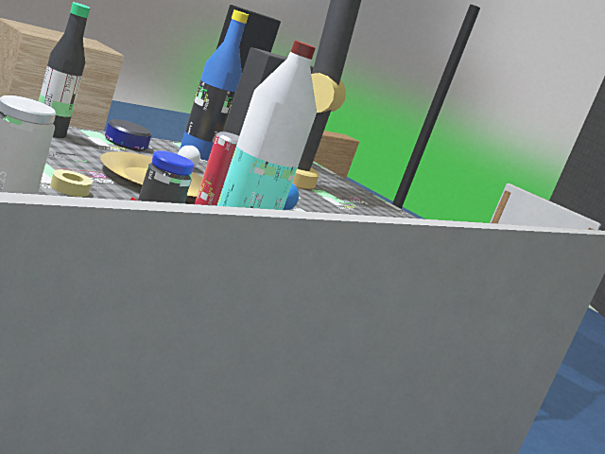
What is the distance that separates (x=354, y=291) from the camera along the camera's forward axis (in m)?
0.926

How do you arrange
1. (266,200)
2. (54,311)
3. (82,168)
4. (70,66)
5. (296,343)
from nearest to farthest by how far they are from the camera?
(54,311) < (296,343) < (266,200) < (82,168) < (70,66)

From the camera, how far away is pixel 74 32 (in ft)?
4.356

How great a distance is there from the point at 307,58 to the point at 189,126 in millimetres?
615

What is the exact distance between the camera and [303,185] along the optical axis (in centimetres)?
163.7

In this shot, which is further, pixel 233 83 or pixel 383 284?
pixel 233 83

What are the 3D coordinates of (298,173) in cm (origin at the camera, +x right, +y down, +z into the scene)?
(-0.9, -11.2, 162.3)

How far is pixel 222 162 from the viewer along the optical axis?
3.915 ft

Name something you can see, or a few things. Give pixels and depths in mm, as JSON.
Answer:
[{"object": "can", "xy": [128, 134], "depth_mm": 1454}]

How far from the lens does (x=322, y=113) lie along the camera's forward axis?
161.4cm

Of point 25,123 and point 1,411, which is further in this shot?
point 25,123

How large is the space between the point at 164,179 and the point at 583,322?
173.96 inches

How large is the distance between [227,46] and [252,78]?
144.5 cm

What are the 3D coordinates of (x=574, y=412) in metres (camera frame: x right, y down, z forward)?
(1.210, 0.827, 3.453)

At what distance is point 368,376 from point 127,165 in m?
0.580

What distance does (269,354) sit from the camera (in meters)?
0.864

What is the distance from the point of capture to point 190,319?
75.2 centimetres

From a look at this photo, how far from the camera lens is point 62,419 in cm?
69.5
